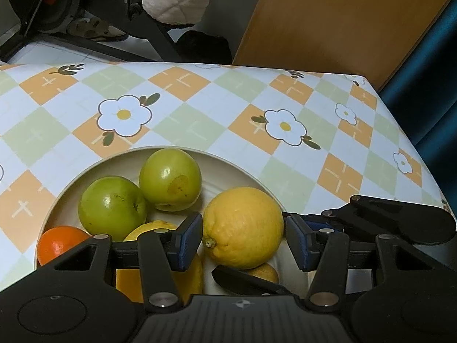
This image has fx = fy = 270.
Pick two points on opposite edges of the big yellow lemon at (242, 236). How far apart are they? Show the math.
Real size ≈ 5.2 cm
Edges: (241, 268), (244, 187)
Size in the image = √((244 − 241)² + (268 − 187)²) = 81 px
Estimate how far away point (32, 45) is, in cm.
86.8
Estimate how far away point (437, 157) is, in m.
0.458
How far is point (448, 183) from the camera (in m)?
0.443
